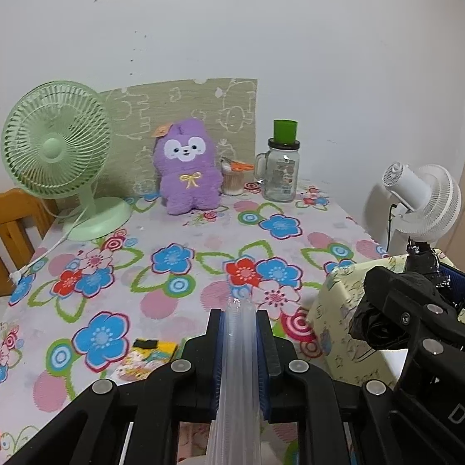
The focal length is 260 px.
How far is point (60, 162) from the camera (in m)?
0.329
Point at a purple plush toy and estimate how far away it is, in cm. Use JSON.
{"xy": [188, 168], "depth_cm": 50.5}
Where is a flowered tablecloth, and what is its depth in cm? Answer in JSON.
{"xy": [174, 292], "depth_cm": 35.8}
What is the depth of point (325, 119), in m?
0.627
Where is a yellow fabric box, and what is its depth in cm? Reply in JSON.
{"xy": [336, 313], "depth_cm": 23.0}
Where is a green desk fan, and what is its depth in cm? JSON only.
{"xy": [56, 147], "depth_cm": 30.9}
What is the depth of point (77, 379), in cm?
23.5
